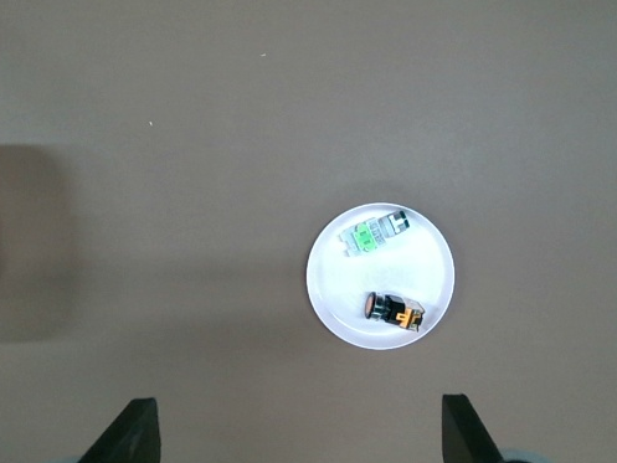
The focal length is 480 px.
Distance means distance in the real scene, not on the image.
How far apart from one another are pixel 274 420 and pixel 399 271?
25.6 cm

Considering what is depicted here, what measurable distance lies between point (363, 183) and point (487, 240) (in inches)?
6.87

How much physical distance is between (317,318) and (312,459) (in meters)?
0.191

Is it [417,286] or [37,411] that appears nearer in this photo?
[417,286]

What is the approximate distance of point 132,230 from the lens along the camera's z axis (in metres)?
0.631

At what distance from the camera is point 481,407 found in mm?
617

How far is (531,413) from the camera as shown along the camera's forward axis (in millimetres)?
613

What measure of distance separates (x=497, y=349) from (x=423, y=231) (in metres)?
0.182

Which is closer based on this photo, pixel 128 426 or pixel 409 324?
pixel 128 426

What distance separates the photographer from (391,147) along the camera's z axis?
0.603m

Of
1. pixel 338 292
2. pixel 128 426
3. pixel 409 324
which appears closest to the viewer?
pixel 128 426

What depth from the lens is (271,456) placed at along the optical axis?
0.639 metres

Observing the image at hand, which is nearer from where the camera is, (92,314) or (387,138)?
(387,138)

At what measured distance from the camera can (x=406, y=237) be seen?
60.8 centimetres

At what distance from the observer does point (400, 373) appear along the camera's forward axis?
0.621 metres

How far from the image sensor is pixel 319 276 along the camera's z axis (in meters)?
0.615

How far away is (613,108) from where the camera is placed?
58.1 centimetres

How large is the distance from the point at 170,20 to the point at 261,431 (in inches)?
21.37

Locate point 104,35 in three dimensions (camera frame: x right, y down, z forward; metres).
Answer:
(-0.257, -0.249, 0.617)

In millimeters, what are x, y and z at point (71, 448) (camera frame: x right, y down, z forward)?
(-317, 292, 656)

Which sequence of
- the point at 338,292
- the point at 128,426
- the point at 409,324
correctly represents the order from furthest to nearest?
1. the point at 338,292
2. the point at 409,324
3. the point at 128,426

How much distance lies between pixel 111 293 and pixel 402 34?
1.642 ft

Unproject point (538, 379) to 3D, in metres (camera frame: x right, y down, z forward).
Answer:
(0.300, 0.193, 0.609)
